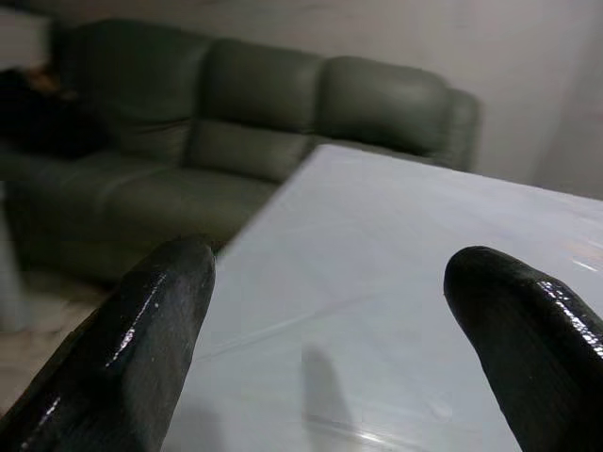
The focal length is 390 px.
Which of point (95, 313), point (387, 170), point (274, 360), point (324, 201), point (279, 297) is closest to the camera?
point (95, 313)

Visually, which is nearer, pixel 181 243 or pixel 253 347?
pixel 181 243

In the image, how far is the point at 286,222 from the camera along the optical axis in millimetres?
397

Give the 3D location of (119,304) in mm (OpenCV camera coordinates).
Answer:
(-32, 13, 67)

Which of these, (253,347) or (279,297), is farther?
(279,297)

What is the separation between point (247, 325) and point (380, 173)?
20.50 inches

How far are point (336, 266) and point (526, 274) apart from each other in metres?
0.248

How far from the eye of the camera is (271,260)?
312mm

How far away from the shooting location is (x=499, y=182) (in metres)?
0.807

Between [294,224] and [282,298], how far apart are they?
0.461ft

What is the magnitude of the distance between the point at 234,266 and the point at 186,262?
214mm

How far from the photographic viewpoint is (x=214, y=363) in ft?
0.643

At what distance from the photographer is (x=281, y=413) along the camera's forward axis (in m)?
0.176

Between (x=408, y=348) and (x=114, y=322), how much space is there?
20.7 cm

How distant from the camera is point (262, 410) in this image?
17.6cm

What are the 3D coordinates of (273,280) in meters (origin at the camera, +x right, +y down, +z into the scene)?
(-0.023, 0.039, 0.284)

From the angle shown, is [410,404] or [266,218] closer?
[410,404]

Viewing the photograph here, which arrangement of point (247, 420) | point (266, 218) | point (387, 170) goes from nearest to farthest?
1. point (247, 420)
2. point (266, 218)
3. point (387, 170)

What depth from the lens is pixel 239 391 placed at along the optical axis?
0.183m

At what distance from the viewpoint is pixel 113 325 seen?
2.44 inches

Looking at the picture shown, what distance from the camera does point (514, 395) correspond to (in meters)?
0.074

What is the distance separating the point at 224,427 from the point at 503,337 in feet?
0.430

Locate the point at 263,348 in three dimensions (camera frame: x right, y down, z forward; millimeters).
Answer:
(-23, 68, 213)
